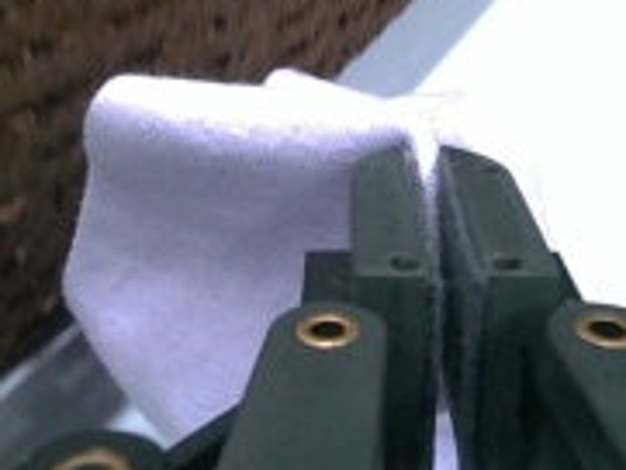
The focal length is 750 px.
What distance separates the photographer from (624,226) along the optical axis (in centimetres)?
22.2

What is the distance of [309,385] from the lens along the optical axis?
0.212 feet

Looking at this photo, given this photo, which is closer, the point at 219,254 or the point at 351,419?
the point at 351,419

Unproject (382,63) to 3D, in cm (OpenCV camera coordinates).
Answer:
(2.5, -6.0, 26.0)

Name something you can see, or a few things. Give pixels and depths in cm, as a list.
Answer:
- cloth (205,222): 12.6 cm

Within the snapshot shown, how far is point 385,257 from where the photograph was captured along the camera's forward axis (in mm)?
81

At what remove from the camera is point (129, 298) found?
0.456 ft

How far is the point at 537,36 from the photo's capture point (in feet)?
0.89

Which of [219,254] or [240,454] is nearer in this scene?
[240,454]

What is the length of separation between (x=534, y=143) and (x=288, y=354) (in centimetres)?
19.2

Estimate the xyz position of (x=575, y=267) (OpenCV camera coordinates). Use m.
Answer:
(0.075, 0.009, 0.212)

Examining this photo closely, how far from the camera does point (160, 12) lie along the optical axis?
16.4cm

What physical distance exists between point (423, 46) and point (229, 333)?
0.537 feet

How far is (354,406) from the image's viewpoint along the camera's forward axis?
0.06 metres

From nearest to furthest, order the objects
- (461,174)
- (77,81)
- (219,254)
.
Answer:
1. (461,174)
2. (219,254)
3. (77,81)

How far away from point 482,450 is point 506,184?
3.4 centimetres

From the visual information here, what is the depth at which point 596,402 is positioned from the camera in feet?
0.20

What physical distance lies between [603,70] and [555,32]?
0.081 ft
